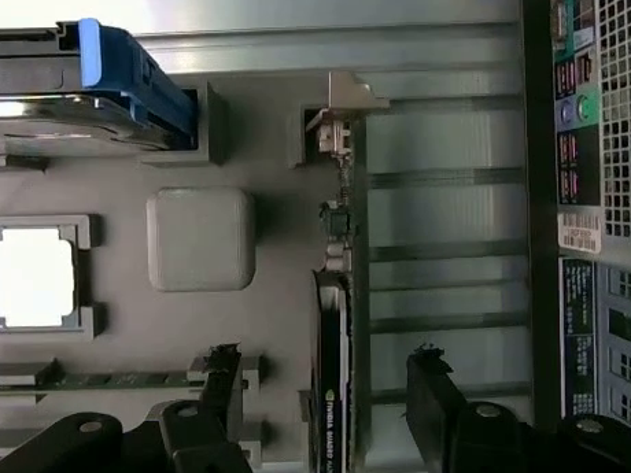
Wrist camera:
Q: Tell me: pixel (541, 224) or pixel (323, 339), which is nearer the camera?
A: Pixel (323, 339)
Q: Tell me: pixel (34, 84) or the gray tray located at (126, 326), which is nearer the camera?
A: Pixel (34, 84)
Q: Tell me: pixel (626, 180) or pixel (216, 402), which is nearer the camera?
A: Pixel (216, 402)
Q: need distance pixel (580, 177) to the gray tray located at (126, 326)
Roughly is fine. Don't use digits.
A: Twenty-four centimetres
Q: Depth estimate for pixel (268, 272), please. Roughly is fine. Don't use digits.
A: Twenty-nine centimetres
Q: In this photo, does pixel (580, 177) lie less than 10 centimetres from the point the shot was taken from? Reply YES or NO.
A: NO
